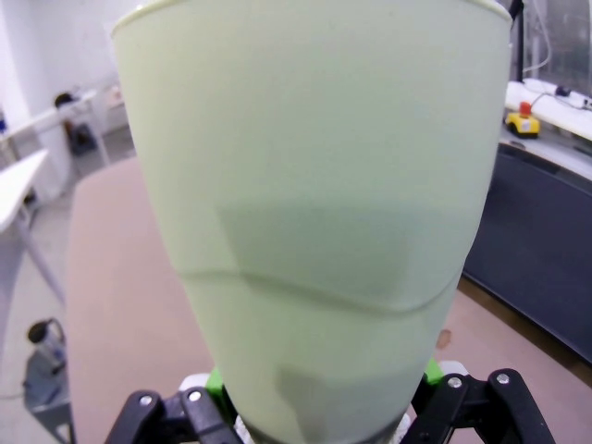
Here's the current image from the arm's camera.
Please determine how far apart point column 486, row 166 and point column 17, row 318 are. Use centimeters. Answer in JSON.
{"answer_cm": 226.5}

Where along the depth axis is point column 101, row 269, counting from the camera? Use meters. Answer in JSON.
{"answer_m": 0.301}

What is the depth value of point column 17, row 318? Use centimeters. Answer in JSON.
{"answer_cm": 146.1}

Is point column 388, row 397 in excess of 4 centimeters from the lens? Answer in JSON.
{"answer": true}

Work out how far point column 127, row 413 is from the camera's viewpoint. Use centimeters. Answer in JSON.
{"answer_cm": 8.3}

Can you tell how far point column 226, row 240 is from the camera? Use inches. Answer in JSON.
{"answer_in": 2.5}

